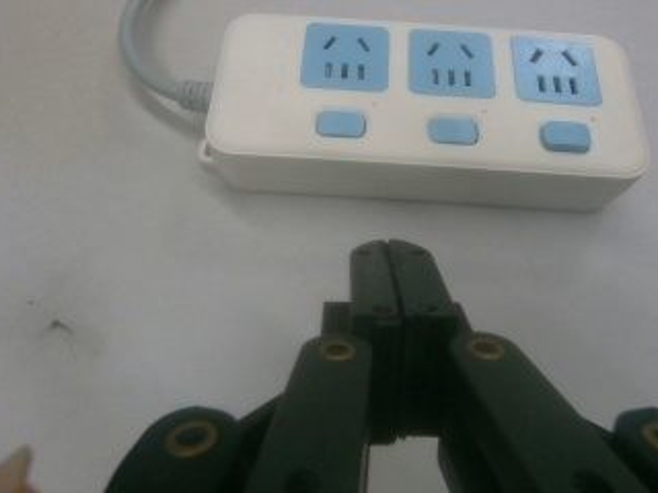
(1) Tell me how far into the scene the point at 539,138 sits, measured from the camera. In meters, please.
Solution: 0.163
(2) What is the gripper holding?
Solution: The gripper isn't holding anything.
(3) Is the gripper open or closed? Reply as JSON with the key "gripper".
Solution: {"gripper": "closed"}
(4) How far is the point at 321,187 from me, looking through this camera? In meters, please.
Solution: 0.179
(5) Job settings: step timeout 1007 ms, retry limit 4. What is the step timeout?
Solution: 1007 ms
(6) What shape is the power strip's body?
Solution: A long rounded rectangle
